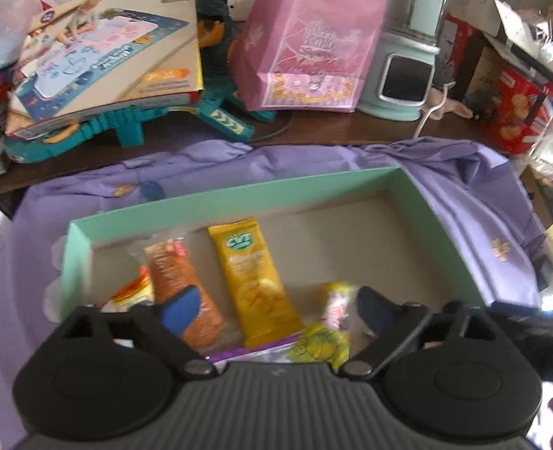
Prompt: How far does the camera sit from point [391, 388]?
A: 11 cm B: 5 cm
Response: B

Prompt: How far apart, point to point, are point [391, 388] and point [419, 259]?
A: 13 cm B: 28 cm
Response: B

Prompt: how far behind point [180, 436], depth-wise, is point [447, 345]?
A: 1 cm B: 2 cm
Response: B

